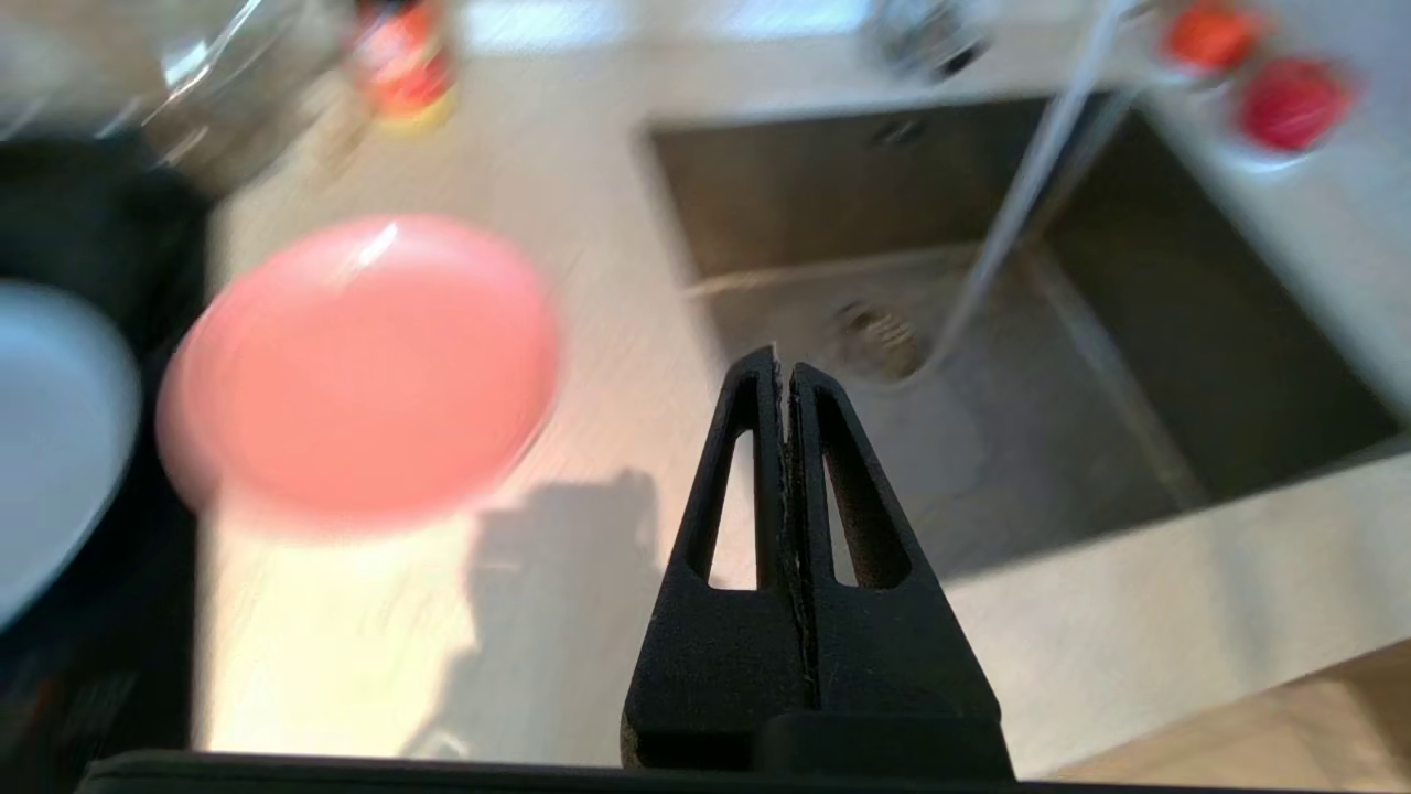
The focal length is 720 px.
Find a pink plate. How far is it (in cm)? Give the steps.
Position in the image: (359, 384)
Opposite edges: (172, 367), (556, 367)
Apparent size = 556 - 172 = 384 px
Actual size: about 19.9 cm
Distance from the camera = focal length * actual size / apparent size = 720 * 19.9 / 384 = 37.3 cm
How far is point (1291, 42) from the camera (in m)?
0.673
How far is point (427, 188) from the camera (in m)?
0.496
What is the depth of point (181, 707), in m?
0.319
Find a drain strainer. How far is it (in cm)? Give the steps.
Position in the image: (884, 349)
Opposite edges: (840, 334), (926, 356)
Apparent size = sqrt((926 - 840)^2 + (356 - 334)^2) = 89 px
Actual size: about 9.2 cm
Distance from the camera = focal length * actual size / apparent size = 720 * 9.2 / 89 = 74.4 cm
